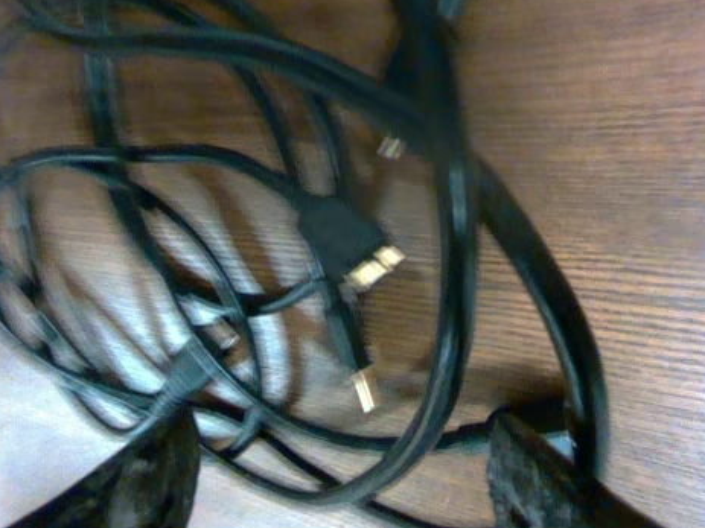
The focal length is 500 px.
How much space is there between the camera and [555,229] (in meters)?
0.127

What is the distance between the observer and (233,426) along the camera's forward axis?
0.201 m

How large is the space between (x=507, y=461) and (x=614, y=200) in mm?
69

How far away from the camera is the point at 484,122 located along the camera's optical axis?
12.9 cm

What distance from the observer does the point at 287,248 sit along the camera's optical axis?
0.170 meters

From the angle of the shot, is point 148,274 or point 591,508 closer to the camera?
point 591,508

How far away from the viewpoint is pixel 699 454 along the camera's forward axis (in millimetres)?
123

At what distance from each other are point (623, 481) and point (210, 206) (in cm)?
15.7

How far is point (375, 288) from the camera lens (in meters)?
0.156

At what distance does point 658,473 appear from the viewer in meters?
0.129

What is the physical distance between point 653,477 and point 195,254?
0.534 ft

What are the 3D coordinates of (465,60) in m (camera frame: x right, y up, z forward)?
(0.029, 0.053, 0.127)

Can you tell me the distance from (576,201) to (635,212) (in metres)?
0.013

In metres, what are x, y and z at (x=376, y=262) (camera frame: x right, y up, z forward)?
(0.007, 0.000, 0.148)

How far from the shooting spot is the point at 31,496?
0.319 metres

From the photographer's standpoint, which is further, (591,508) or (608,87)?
(608,87)

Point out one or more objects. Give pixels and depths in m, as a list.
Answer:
- plug [344, 233]: 0.148 m

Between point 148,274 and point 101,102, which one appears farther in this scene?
point 148,274
